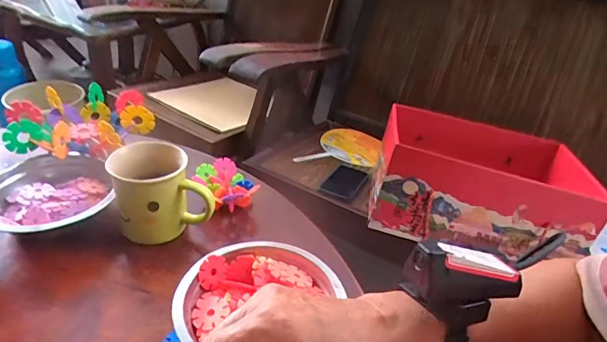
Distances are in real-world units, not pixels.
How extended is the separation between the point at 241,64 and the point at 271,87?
19.1 cm

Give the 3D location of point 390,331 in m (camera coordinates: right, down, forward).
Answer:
(0.055, 0.100, 0.264)

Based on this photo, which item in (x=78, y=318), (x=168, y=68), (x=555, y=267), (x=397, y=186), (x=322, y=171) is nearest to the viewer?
(x=555, y=267)

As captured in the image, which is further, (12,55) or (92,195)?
(12,55)

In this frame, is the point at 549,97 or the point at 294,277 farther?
the point at 549,97

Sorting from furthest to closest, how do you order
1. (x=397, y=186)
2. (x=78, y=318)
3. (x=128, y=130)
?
(x=397, y=186)
(x=128, y=130)
(x=78, y=318)

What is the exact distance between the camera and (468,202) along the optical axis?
2.441 feet

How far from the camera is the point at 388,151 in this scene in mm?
767

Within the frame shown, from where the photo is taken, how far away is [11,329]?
35.9cm

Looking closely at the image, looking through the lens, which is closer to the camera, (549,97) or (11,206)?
(11,206)

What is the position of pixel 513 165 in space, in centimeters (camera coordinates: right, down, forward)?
(53.8, -1.4, 107.7)

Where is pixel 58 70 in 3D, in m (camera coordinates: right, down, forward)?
(-1.092, -0.449, 1.876)

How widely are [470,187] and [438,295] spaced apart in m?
0.510

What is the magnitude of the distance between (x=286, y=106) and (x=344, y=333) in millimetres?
940

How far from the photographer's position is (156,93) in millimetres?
1201

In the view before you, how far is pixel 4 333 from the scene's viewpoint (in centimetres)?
35.6

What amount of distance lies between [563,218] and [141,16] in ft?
3.758

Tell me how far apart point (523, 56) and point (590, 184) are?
364mm

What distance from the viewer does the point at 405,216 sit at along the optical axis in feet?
2.537

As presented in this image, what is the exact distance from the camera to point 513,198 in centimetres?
71.2

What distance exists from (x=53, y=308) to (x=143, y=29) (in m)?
1.029

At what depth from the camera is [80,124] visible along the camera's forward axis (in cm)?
56.5

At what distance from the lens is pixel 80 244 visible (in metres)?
0.449
